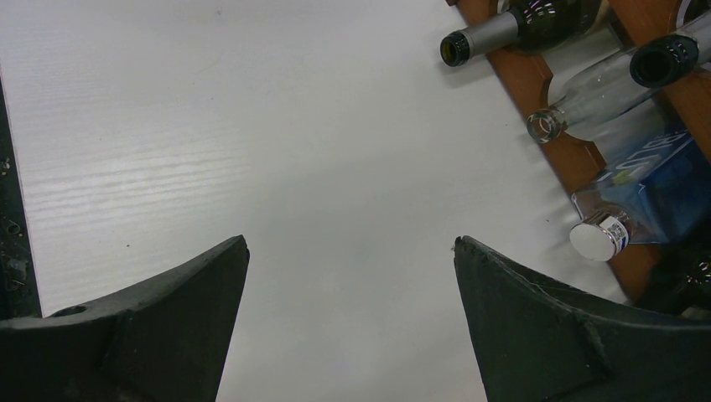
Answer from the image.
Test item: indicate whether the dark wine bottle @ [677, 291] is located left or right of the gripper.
Right
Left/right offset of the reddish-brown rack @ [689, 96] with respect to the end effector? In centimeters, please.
23.2 centimeters to the right
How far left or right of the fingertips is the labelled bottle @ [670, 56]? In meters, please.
0.186 meters to the right
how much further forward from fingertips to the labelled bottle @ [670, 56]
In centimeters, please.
11.6 centimeters
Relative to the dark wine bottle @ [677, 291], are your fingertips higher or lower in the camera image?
Higher
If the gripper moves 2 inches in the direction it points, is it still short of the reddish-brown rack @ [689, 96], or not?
Yes
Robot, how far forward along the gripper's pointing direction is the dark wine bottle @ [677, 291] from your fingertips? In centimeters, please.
5.6 centimeters
